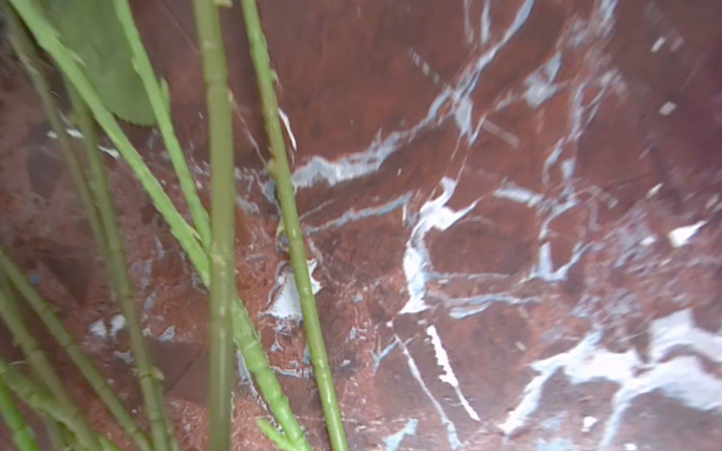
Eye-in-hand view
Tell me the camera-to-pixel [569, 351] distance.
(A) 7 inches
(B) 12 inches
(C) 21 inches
A

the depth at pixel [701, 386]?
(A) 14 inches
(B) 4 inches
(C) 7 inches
C

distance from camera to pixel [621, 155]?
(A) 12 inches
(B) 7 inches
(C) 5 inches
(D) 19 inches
B

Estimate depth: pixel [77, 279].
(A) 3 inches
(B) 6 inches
B

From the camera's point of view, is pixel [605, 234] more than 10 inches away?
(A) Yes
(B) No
B

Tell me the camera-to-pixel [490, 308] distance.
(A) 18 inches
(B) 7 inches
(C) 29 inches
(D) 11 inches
B

